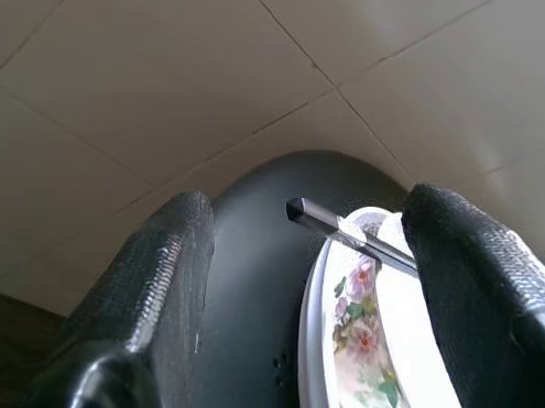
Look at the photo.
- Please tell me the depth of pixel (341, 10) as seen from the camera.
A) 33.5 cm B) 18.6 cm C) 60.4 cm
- A)
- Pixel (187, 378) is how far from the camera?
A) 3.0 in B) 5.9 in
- A)
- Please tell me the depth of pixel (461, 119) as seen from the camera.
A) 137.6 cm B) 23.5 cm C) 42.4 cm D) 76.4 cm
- C)
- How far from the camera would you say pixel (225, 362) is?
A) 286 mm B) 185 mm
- B)
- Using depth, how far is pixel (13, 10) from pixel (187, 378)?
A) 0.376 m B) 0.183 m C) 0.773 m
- A)
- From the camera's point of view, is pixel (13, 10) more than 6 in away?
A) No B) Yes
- B)
